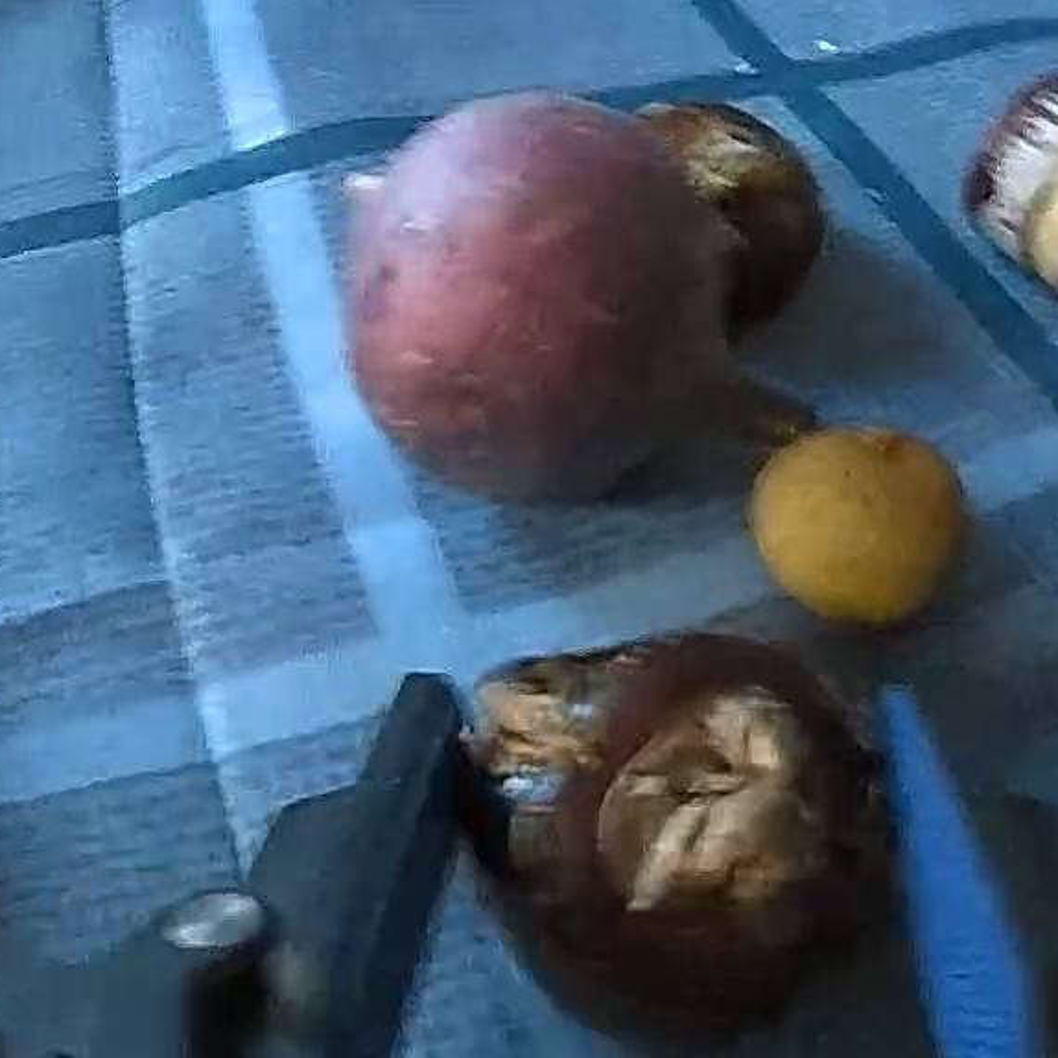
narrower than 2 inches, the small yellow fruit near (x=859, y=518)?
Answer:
Yes
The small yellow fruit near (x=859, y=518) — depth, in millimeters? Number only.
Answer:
129
